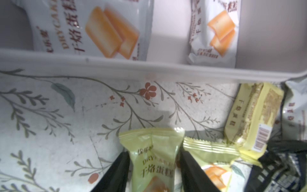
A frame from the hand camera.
Operator: In this image, is the point at (126,22) over 10 cm away from the camera? Format: JSON
Robot: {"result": false}
Operator: The pale yellow packet at pixel (152,167) is how far from the camera? I need it in cm. Format: JSON
Robot: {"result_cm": 8.6}
Operator: Q: distance between the pale yellow packet at pixel (152,167) and the point at (124,110)? I need it in cm. Format: JSON
Robot: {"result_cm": 5.0}
